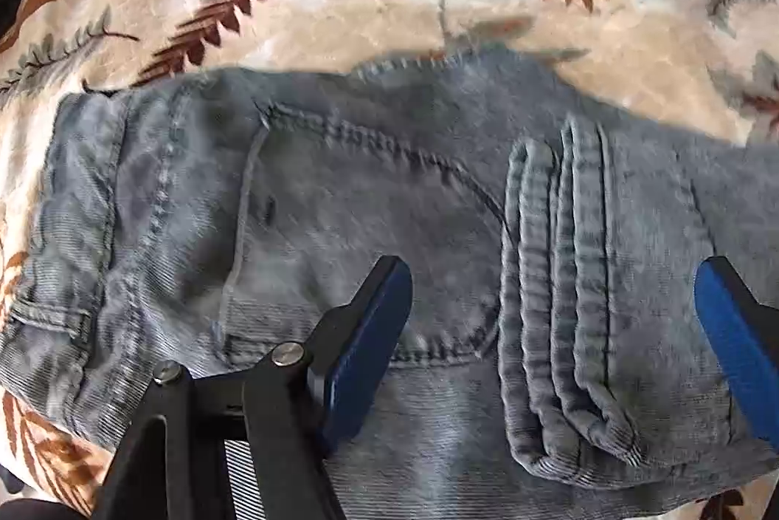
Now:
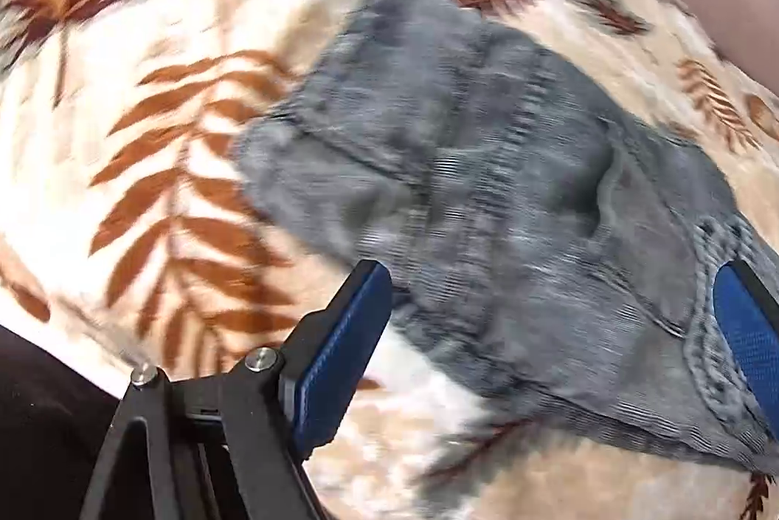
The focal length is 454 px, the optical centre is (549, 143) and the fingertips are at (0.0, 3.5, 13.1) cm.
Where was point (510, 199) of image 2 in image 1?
[140, 308]
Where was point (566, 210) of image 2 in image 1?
[213, 286]
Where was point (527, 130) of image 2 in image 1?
[157, 209]
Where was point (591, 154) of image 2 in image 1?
[213, 200]
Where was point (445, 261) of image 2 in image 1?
[96, 408]
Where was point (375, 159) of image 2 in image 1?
[51, 325]
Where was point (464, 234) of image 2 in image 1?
[118, 366]
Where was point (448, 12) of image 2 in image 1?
[94, 118]
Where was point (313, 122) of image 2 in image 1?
[28, 309]
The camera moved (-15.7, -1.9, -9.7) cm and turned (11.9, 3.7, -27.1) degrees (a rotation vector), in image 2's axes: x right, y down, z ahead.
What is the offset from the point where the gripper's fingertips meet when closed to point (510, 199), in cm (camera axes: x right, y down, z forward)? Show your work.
Same point in image 1: (140, 308)
Lens distortion: too large to triangulate
Depth: about 19.0 cm
Right of the camera = (x - centre x) * depth / focal length = (510 - 549) * 19.0 / 454 = -1.6 cm
Down from the camera = (y - centre y) * depth / focal length = (199 - 143) * 19.0 / 454 = 2.3 cm
From the fingertips = (right, down, depth) - fingertips = (-1.6, 2.3, 19.0) - (0.0, 3.5, 13.1) = (-1.6, -1.2, 5.9) cm
If I closed now, would that point be between the fingertips? no
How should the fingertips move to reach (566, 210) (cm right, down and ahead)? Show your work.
Same point in image 1: (213, 286)
Lens distortion: too large to triangulate
Depth: about 20.1 cm
Right of the camera = (x - centre x) * depth / focal length = (566 - 549) * 20.1 / 454 = 0.8 cm
Down from the camera = (y - centre y) * depth / focal length = (210 - 143) * 20.1 / 454 = 3.0 cm
From the fingertips = (right, down, depth) - fingertips = (0.8, 3.0, 20.1) - (0.0, 3.5, 13.1) = (0.8, -0.5, 7.0) cm
If I closed now, would that point be between the fingertips? no
